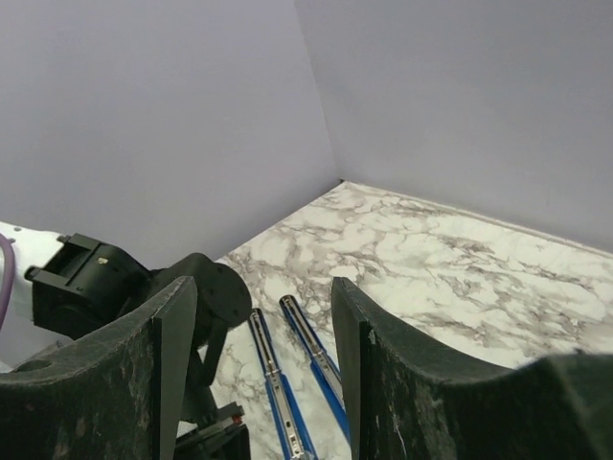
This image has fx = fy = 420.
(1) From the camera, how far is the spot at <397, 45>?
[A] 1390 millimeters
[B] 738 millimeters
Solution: B
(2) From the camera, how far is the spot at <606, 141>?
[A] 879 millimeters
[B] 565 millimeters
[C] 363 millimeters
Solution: B
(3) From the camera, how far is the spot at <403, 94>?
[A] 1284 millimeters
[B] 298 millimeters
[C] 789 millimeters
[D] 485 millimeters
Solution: C
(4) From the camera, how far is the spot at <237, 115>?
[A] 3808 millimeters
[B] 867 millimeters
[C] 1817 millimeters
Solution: B
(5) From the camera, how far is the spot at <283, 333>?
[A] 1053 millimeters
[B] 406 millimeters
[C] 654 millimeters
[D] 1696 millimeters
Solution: C
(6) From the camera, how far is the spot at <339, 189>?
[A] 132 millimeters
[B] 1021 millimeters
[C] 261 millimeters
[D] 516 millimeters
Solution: B
